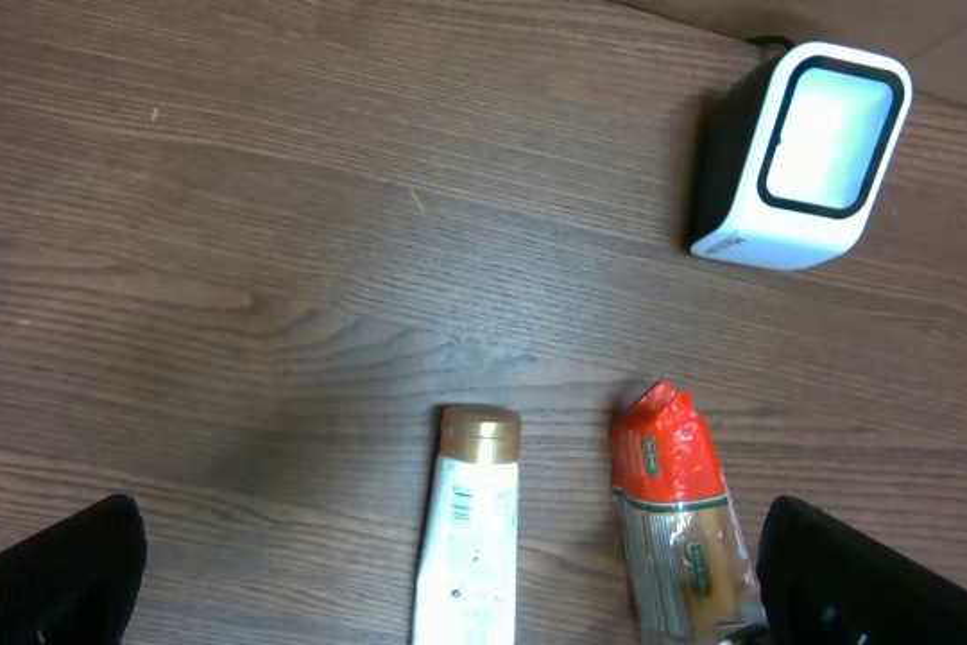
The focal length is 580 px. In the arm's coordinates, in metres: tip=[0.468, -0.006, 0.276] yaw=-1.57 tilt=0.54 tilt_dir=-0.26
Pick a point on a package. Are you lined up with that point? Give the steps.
Package: pixel (684, 549)
Spot straight below the gripper: (372, 404)
Gap right in the image ≈ 0.189 m
Gap up in the image ≈ -0.085 m
Image right, in the arm's axes = (cos(yaw), sin(yaw)) = (cos(-1.57), sin(-1.57)) = (0.001, -1.000)
Image up, in the arm's axes = (-sin(yaw), cos(yaw)) = (1.000, 0.001)
Move = gap right × image right + gap up × image up = 0.189 × (0.001, -1.000) + (-0.085) × (1.000, 0.001) = (-0.085, -0.189) m
Goal = tip + move = (0.468, -0.006) + (-0.085, -0.189) = (0.383, -0.195) m
Distance to move = √((-0.085)² + (-0.189)²) = 0.207 m
Lined up (within 0.02 m)? 0.207 ≥ 0.02, so no
